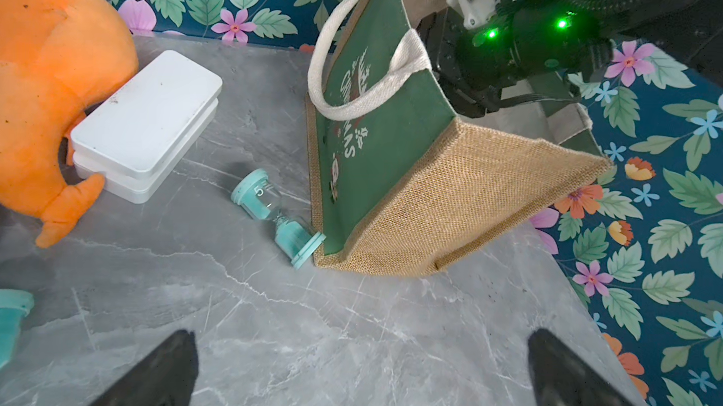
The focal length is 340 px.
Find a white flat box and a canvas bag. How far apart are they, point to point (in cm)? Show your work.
White flat box: at (146, 123), depth ≈ 30.6 cm
Canvas bag: at (450, 185), depth ≈ 28.0 cm
Offset across the image ≈ 27.2 cm
Depth offset = 30.6 - 28.0 = 2.6 cm
Straight-line distance = √(offset across the image² + depth offset²) = √(27.2² + 2.6²) = 27.3 cm
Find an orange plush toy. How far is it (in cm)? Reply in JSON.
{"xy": [24, 80], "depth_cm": 26.3}
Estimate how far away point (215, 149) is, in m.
0.387
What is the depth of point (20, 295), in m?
0.222
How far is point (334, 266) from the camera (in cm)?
37.4
